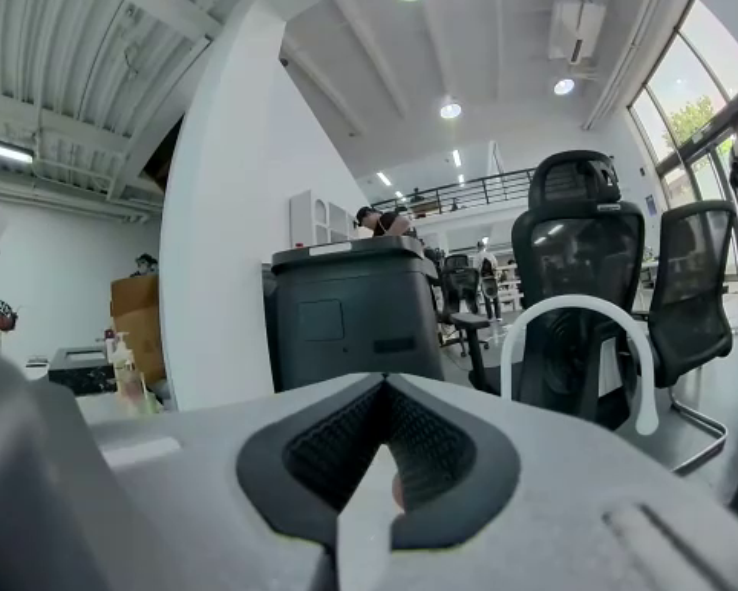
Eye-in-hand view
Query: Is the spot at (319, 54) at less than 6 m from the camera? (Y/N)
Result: Y
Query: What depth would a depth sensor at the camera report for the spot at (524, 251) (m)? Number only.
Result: 0.474
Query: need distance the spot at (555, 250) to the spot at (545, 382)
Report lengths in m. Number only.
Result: 0.368
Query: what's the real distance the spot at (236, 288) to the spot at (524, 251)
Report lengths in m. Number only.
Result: 0.773
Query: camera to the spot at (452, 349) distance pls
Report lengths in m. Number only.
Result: 3.365
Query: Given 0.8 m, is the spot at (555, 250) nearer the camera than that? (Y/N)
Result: Y
